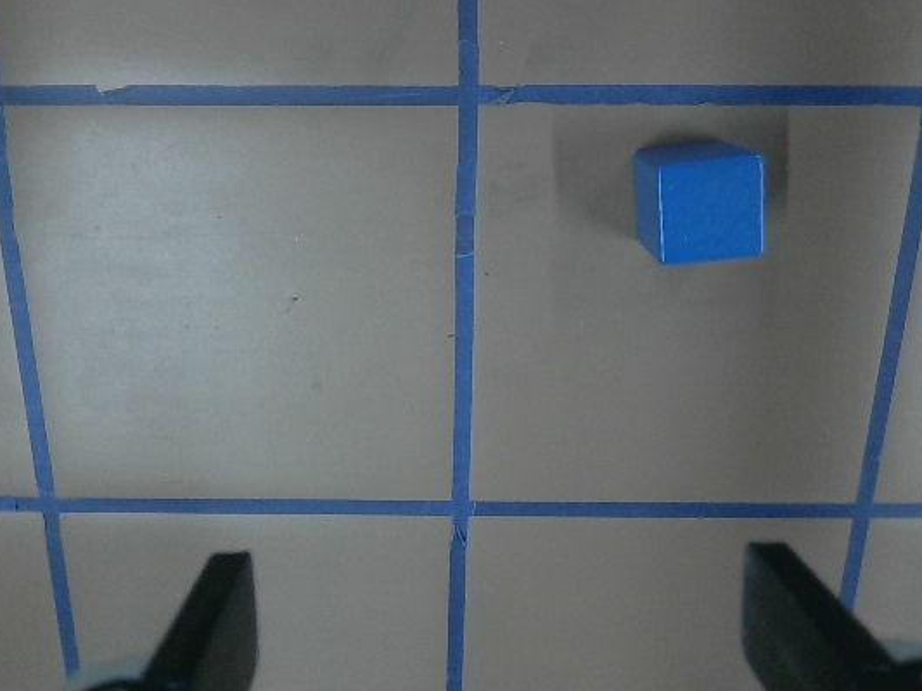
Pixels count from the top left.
wrist view, how much up or down to line the jaws with the blue block? A rough figure will do. That's 8cm up, gripper frame.
By how much should the gripper move forward to bring its tips level with the blue block? A rough figure will do. About 22cm.
How far do the fingertips need to slide left or right to match up with the blue block? A rough figure will do. Roughly 11cm right.
